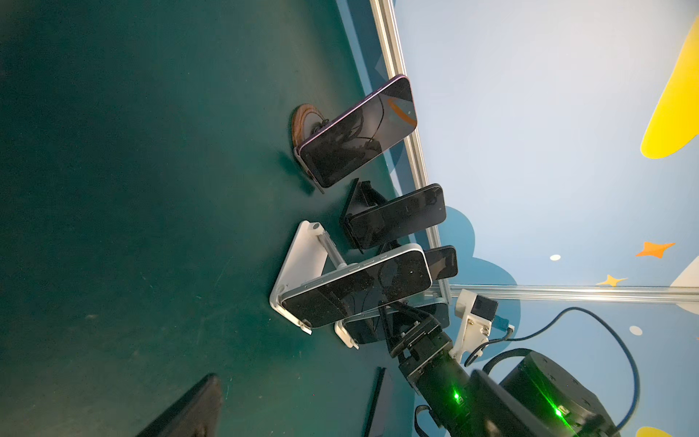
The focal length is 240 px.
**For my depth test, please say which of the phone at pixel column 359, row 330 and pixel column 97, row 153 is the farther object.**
The phone at pixel column 359, row 330

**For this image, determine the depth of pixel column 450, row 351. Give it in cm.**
26.7 cm

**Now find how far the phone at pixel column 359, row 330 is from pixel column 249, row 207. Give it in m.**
0.232 m

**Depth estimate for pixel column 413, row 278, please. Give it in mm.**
237 mm

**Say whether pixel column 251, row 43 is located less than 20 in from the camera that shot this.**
Yes

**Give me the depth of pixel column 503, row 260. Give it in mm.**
766 mm

